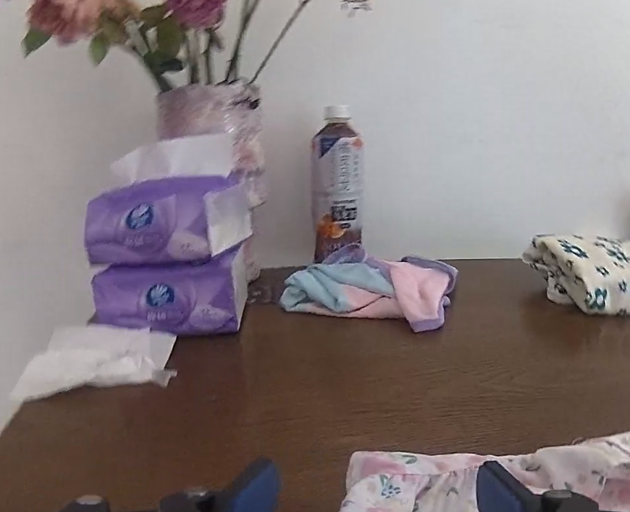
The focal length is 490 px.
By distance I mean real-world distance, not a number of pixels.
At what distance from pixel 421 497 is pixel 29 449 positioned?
0.265 metres

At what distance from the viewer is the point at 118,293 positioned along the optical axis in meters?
0.421

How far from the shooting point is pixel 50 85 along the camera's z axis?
1.977 feet

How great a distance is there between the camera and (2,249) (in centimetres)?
65.3

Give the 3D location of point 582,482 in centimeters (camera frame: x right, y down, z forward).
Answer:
(13.8, 11.3, 20.3)

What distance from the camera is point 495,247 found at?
0.693m

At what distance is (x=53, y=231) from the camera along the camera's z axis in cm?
65.2

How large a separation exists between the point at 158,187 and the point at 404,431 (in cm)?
29.0

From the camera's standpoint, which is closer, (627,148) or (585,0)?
(585,0)

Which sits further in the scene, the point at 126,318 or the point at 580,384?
the point at 126,318

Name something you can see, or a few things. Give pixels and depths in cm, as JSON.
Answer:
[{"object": "loose white tissue", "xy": [97, 362], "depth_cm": 37.7}]

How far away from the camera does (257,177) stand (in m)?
0.570

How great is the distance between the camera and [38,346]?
694 millimetres

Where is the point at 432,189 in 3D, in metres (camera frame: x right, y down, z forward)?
(0.161, -0.097, 0.668)

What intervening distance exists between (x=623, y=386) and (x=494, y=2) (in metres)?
0.554

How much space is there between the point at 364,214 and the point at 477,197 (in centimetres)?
16.6

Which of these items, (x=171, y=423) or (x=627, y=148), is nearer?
(x=171, y=423)

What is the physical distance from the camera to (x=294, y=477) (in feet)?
0.822
